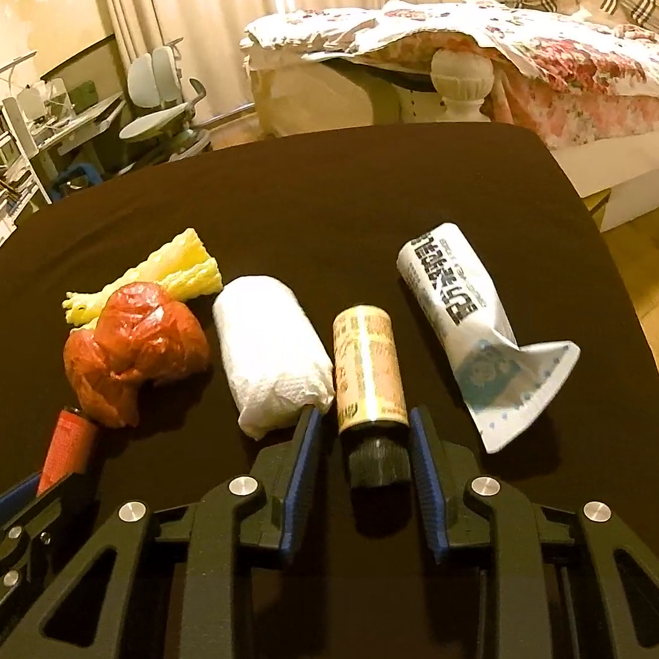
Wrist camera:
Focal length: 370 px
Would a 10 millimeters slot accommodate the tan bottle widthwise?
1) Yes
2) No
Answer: 2
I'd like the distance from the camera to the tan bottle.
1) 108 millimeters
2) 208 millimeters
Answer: 1
